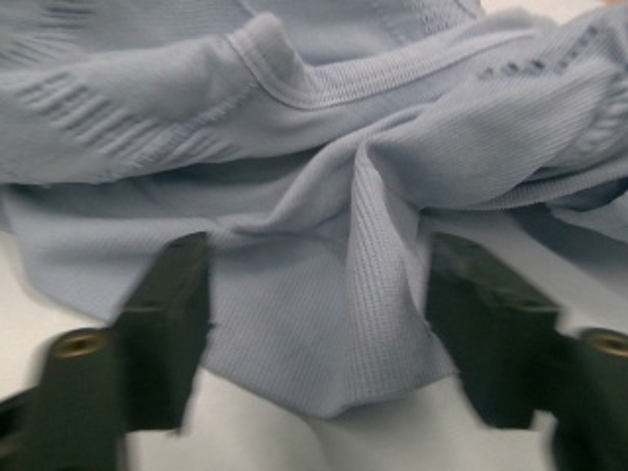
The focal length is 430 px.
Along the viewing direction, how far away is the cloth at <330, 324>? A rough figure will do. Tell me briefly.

The depth of the cloth at <330, 324> is 12 cm.

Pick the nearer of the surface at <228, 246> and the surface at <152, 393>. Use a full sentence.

Weighing the surface at <228, 246> against the surface at <152, 393> for camera distance, the nearer is the surface at <152, 393>.

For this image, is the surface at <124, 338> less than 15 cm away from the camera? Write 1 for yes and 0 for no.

1

